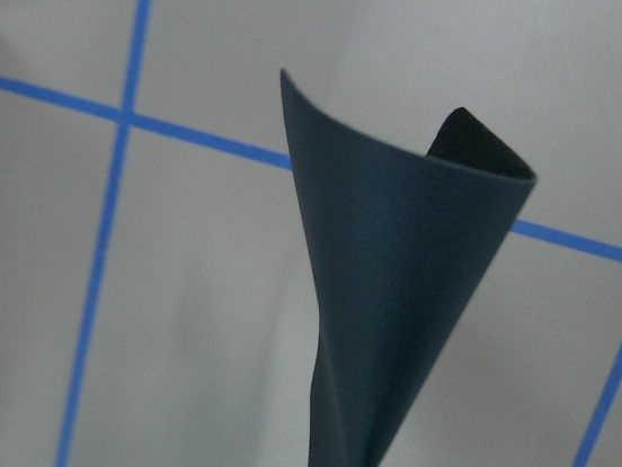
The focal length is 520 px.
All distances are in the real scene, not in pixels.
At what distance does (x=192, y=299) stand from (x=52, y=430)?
171mm

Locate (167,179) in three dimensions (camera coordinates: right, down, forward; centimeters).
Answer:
(-10.6, -4.0, 38.3)

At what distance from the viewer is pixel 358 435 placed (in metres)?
0.115

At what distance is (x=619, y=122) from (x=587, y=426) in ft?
0.738

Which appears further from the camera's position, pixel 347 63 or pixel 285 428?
pixel 285 428

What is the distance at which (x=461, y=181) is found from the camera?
9.3 cm

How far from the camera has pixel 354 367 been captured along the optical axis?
110mm

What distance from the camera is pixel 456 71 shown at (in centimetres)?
35.2

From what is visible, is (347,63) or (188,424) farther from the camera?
(188,424)

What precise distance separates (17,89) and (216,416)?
0.292 metres

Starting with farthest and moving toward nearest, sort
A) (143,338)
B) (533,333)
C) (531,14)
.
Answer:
1. (143,338)
2. (533,333)
3. (531,14)

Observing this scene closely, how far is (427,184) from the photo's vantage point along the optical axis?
0.309 ft

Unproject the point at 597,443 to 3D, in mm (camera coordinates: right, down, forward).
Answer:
(217, 159, 397)

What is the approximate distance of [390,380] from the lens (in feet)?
0.355

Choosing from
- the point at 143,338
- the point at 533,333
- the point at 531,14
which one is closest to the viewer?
the point at 531,14

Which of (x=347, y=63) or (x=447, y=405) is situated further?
(x=447, y=405)

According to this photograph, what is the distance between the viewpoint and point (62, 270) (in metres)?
0.404

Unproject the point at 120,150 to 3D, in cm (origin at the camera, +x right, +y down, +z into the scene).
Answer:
(-14.1, -6.1, 38.2)

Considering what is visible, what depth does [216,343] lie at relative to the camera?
0.406m

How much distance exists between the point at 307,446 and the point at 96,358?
0.598 ft

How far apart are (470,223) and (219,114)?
302mm

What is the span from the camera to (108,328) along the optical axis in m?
0.411

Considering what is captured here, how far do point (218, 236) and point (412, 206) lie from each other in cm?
30.6
